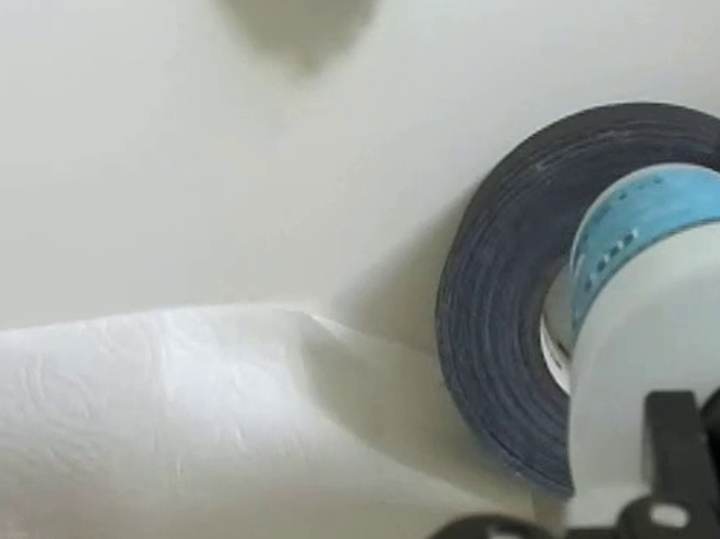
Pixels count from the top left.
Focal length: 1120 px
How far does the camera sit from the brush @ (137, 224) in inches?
This photo doesn't show any brush.
Next: the spot at pixel (560, 142) or the paper towel @ (155, 478), which is closer to the camera?
The spot at pixel (560, 142) is nearer.
Does this frame include the black tape? Answer yes or no.
Yes.
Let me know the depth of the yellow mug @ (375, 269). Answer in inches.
No yellow mug in view, so I can't say.
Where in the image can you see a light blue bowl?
I don't see any light blue bowl in this image.
